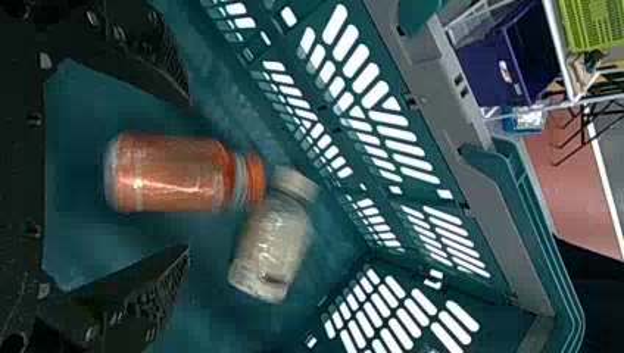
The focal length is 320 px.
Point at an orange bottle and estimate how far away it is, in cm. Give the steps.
Location: (169, 174)
Edges: (185, 138), (185, 211)
Apparent size = 211 - 138 = 73 px
Real size: about 6.0 cm
Distance = focal length * real size / apparent size = 320 * 6.0 / 73 = 26.3 cm
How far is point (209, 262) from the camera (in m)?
0.341
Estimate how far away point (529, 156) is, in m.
2.301
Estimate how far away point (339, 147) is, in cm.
30.7
